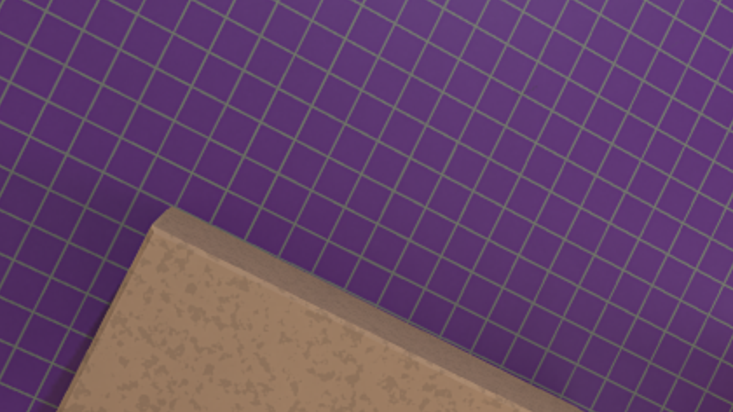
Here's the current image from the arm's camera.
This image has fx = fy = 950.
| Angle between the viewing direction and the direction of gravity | 10° |
